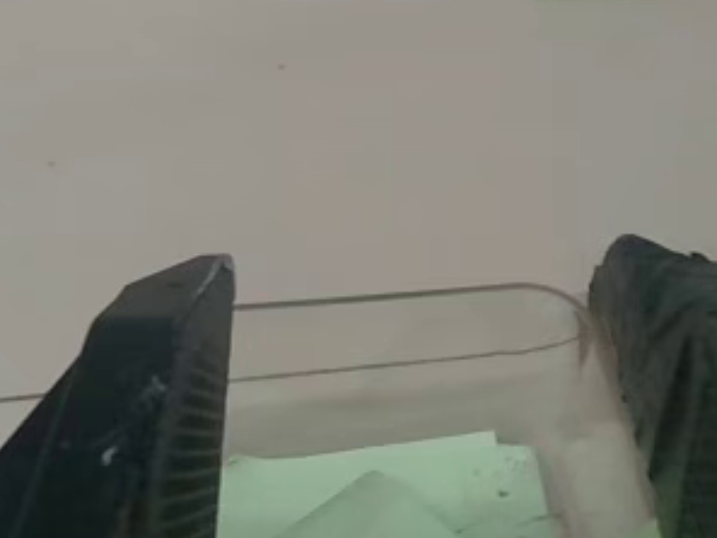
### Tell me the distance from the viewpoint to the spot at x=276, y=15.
0.377 m

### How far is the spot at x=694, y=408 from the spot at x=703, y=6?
0.351 m

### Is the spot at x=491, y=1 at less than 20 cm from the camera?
no

